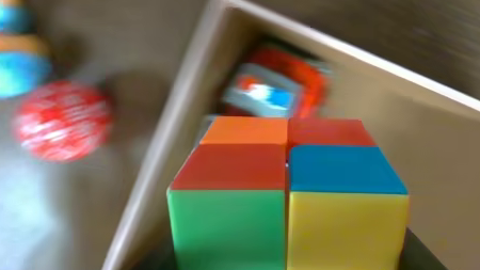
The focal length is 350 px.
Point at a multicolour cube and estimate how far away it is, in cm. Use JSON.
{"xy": [289, 197], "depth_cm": 7.5}
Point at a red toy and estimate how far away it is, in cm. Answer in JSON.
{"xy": [64, 118], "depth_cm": 25.7}
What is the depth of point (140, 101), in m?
0.306
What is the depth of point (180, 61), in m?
0.297
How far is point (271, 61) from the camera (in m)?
0.230
